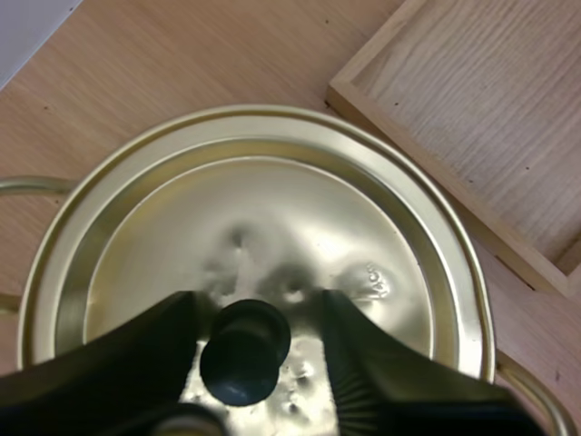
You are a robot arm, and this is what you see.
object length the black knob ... 3.7 cm
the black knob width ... 2.3 cm
